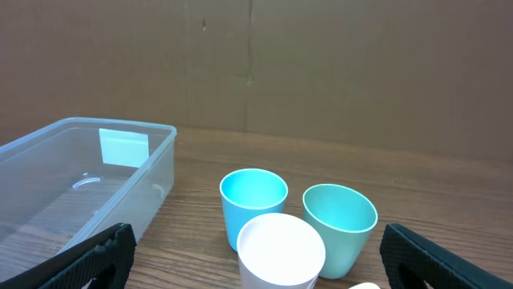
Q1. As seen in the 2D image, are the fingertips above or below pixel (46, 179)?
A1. below

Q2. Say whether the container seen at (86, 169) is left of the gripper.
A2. yep

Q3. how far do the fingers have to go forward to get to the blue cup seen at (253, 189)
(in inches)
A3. 8.2

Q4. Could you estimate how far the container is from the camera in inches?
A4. 17.1

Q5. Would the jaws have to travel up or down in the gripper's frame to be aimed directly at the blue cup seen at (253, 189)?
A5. down

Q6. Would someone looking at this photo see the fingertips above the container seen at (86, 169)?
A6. nope

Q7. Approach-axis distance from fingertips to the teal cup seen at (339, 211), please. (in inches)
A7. 7.1

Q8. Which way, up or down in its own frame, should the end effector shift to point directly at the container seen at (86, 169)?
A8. down

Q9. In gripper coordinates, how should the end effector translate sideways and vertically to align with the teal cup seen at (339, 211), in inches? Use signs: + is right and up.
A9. 4.0, -5.3

